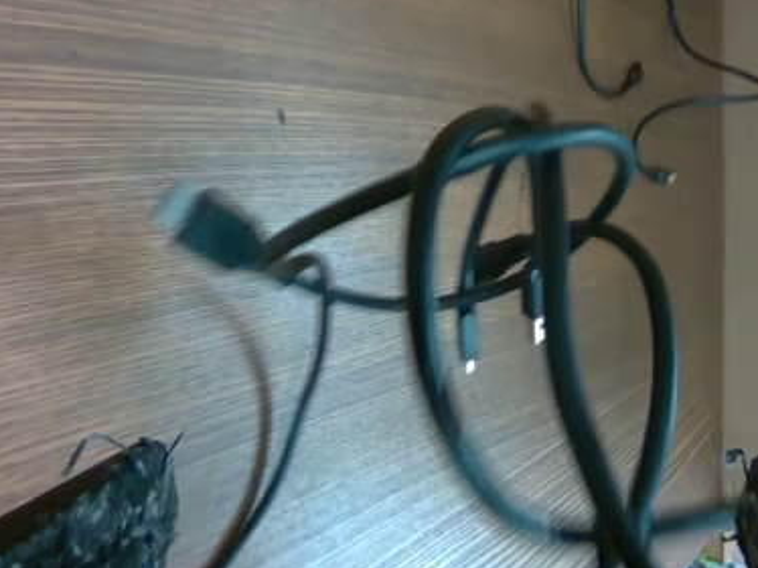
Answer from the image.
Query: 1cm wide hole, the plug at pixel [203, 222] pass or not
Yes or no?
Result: no
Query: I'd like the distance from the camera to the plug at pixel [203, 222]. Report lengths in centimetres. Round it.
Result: roughly 29cm
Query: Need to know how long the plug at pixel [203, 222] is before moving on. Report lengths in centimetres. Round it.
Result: roughly 5cm
